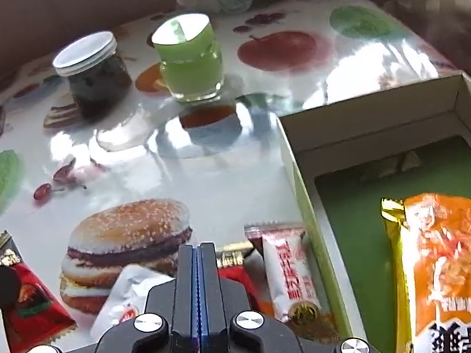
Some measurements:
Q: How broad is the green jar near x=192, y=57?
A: 5.5 cm
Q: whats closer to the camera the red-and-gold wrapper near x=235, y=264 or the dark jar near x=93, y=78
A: The red-and-gold wrapper
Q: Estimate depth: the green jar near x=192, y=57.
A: 26.5 cm
